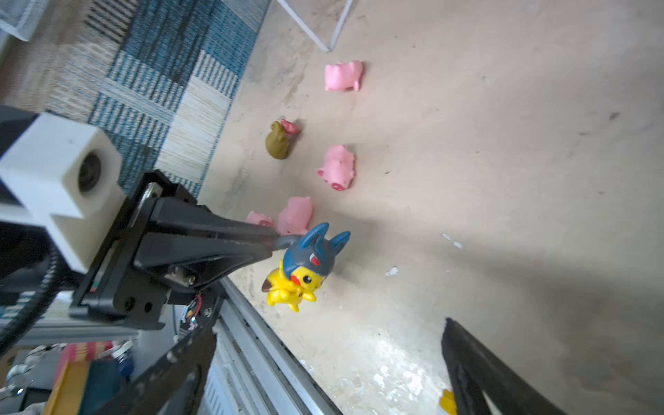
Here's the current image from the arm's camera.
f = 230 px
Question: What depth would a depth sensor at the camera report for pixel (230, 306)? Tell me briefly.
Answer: Looking through the camera, pixel (230, 306) is about 34.5 cm away.

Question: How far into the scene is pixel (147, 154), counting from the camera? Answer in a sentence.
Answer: From where the picture was taken, pixel (147, 154) is about 60.2 cm away.

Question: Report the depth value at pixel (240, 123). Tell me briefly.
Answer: The image puts pixel (240, 123) at a depth of 54.1 cm.

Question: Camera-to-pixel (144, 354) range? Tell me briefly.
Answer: The camera depth at pixel (144, 354) is 54.1 cm.

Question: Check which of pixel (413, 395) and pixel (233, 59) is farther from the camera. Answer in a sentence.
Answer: Comparing how far pixel (413, 395) and pixel (233, 59) are from the camera, the farther is pixel (233, 59).

